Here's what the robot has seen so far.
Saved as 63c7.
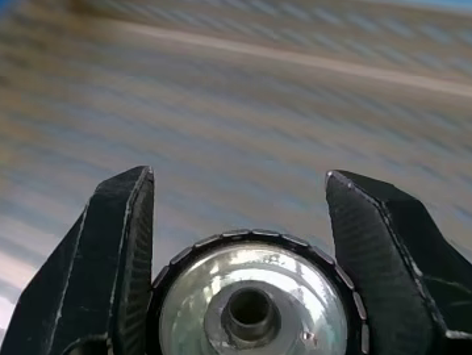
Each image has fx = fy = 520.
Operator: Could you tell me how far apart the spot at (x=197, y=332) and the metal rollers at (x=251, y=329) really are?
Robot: Around 0.4 inches.
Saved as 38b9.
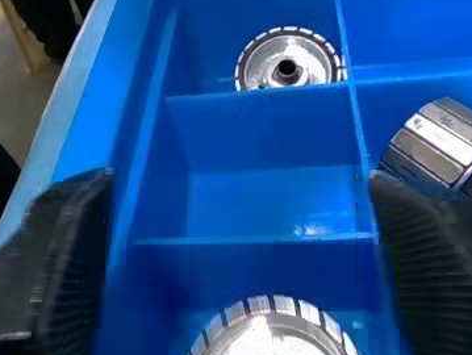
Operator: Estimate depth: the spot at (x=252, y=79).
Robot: Around 6.9 inches.
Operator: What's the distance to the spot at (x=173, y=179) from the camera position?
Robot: Around 6.3 inches.
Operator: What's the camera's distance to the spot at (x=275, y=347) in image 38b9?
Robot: Around 4.8 inches.
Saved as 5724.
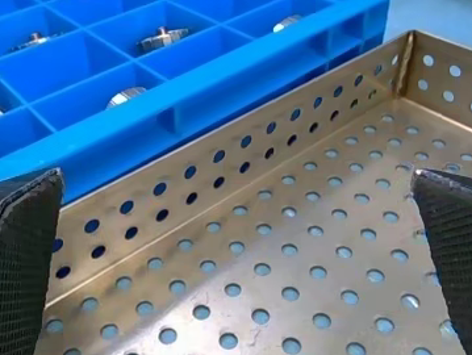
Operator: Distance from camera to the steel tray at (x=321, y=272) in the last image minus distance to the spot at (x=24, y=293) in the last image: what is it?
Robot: Around 5.0 inches.
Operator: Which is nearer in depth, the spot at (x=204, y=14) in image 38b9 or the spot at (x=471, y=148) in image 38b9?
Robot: The spot at (x=471, y=148) in image 38b9.
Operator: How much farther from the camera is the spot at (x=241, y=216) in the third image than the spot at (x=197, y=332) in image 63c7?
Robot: 5.9 inches.
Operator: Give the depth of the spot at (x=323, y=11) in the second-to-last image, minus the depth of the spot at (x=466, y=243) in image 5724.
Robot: 3.6 inches.
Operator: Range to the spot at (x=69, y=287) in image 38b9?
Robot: Around 2.7 inches.
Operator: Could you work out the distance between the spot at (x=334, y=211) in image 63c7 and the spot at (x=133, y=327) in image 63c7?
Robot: Around 1.8 inches.
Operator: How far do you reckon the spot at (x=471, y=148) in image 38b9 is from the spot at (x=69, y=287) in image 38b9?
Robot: Around 4.3 inches.
